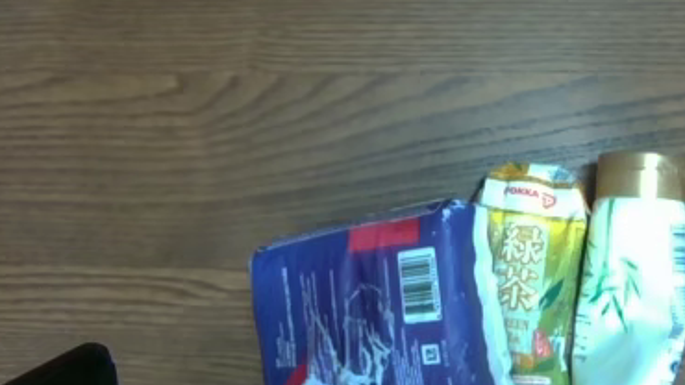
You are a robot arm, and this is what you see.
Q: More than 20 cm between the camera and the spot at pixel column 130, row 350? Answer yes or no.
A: Yes
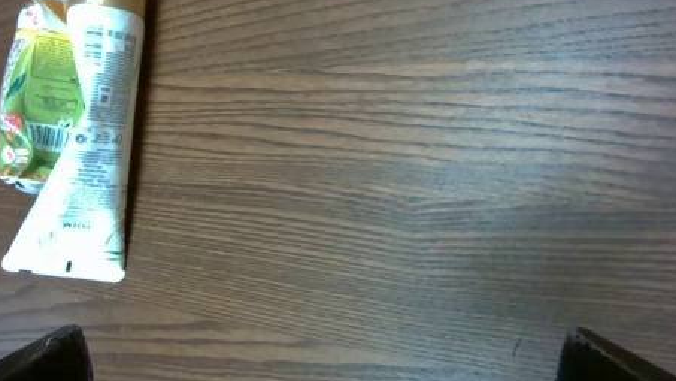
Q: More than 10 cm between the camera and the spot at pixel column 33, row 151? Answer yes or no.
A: Yes
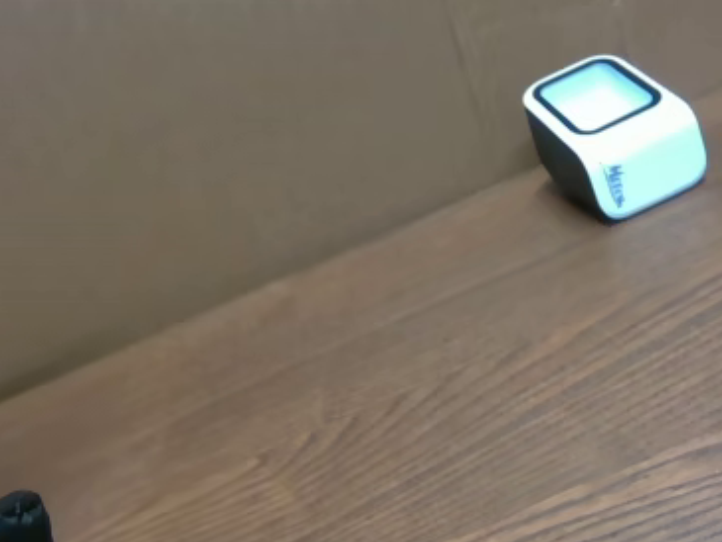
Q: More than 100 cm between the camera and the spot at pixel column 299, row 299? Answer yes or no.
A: No
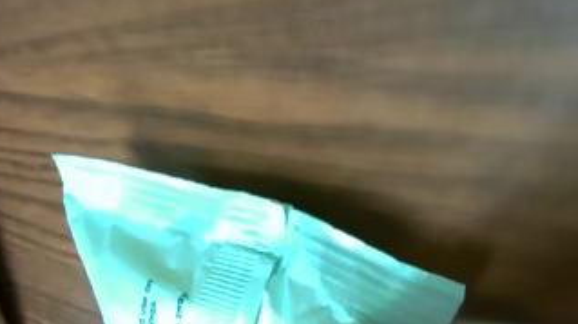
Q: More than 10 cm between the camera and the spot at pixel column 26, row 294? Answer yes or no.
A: Yes
